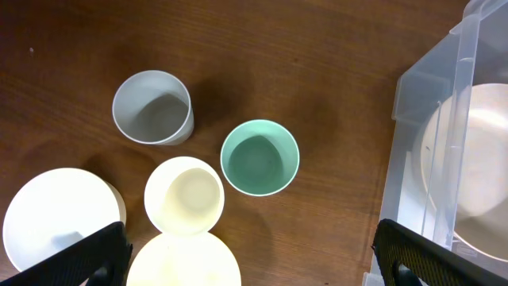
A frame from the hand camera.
**Question:** Suppose the arm on whichever side of the frame is closer handles the container at (x=464, y=63). Is that the left-side arm?
**Answer:** no

**Question:** Which edge of the photo, left or right, is the white bowl at (x=66, y=203) nearer to?
**Answer:** left

